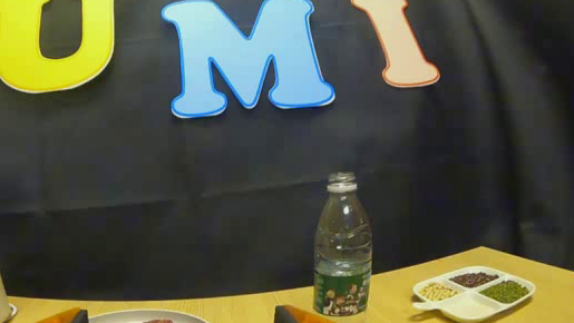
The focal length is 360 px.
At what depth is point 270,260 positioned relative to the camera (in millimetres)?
642

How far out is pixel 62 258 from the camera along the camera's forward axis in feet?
1.734

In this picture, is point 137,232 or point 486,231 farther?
point 486,231

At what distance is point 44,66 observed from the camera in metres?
0.539

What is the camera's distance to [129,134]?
1.916 ft

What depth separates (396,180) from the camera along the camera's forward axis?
735mm

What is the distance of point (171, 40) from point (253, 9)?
0.623ft

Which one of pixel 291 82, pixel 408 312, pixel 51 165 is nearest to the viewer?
pixel 408 312

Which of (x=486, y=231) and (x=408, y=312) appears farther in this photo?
(x=486, y=231)

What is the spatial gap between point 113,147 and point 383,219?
54.1cm

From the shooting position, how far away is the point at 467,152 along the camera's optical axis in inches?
31.08

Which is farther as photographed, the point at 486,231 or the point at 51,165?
the point at 486,231

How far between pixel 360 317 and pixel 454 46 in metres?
0.763

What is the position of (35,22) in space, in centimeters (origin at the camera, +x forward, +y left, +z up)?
(53.8, 46.6, 32.3)

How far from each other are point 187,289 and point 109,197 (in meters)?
0.233

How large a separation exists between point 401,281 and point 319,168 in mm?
286

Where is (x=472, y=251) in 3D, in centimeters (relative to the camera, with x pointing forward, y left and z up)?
(60.4, -35.7, -18.1)

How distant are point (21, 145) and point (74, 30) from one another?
0.899 ft

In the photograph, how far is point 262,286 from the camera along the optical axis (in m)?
0.633

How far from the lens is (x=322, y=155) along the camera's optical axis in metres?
0.690

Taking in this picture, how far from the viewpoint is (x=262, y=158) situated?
0.653 meters

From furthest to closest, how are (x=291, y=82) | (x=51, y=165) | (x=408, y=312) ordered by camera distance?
(x=291, y=82) > (x=51, y=165) > (x=408, y=312)

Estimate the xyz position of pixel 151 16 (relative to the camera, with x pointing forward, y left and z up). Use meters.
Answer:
(0.619, 0.245, 0.327)
